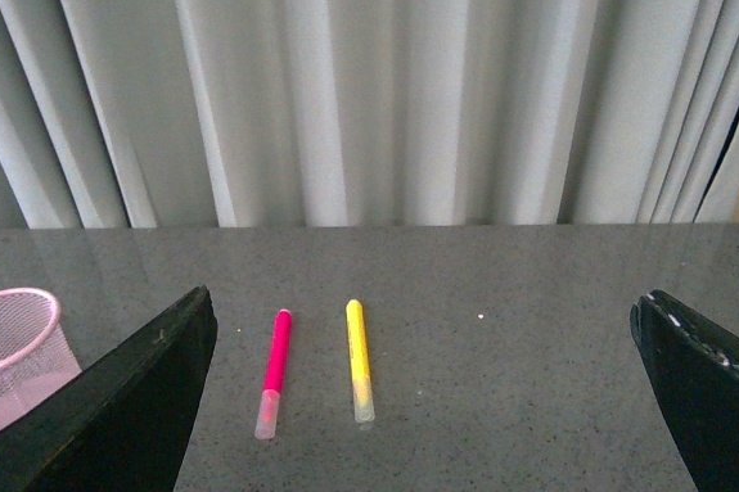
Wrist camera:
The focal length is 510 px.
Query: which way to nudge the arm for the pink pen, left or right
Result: left
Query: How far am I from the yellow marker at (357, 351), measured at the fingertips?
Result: The yellow marker at (357, 351) is 385 mm away.
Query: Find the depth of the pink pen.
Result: 429 mm or so.
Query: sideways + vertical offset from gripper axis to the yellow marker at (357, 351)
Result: Move the gripper 24 mm to the left and 290 mm down.
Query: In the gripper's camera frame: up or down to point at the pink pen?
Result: Down.
